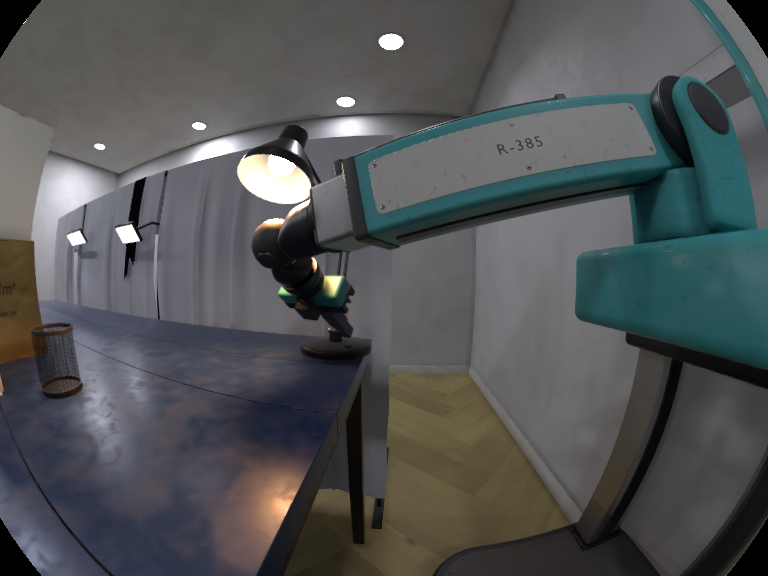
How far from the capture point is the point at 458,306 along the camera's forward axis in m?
2.496

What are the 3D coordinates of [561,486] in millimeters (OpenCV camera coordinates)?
(743, 831, 736)

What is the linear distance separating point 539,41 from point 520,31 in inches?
11.61

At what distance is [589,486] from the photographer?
1.907ft

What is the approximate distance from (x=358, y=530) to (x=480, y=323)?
1946 millimetres

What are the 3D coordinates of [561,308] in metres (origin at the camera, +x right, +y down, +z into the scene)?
(0.785, 0.091, 1.013)

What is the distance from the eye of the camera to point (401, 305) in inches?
99.53

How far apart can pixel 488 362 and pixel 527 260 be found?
0.960 m

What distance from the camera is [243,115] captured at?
2259 mm

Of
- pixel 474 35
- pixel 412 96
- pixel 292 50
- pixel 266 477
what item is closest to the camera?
pixel 266 477

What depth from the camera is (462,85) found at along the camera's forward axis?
1890 mm

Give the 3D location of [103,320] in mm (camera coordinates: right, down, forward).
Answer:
(-1081, 125, 629)

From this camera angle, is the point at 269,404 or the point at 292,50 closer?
the point at 269,404

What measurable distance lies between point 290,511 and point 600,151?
0.391m

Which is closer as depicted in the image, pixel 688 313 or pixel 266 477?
pixel 688 313

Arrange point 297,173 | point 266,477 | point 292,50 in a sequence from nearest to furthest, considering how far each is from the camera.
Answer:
point 266,477, point 297,173, point 292,50

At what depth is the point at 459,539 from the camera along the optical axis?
2.107ft

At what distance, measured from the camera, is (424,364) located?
99.79 inches

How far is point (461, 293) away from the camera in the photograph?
2490 mm

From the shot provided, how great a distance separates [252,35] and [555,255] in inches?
96.07

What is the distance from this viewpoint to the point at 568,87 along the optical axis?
0.733m

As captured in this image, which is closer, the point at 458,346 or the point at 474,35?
the point at 474,35

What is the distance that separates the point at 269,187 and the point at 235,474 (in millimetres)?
461
